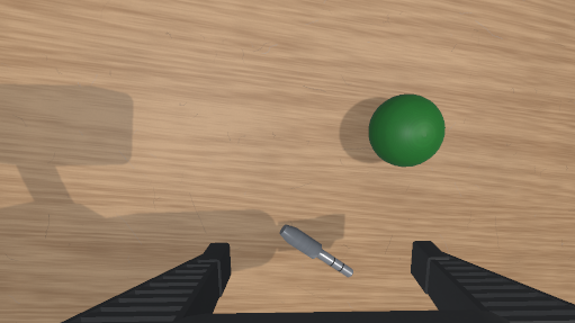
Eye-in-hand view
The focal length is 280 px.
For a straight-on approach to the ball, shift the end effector 1.6 inches to the right and 2.4 inches up.
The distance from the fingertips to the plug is 1.6 inches.
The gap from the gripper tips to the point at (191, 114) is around 4.1 inches.
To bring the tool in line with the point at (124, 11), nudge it left.
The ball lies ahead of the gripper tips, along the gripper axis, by 0.5 inches.
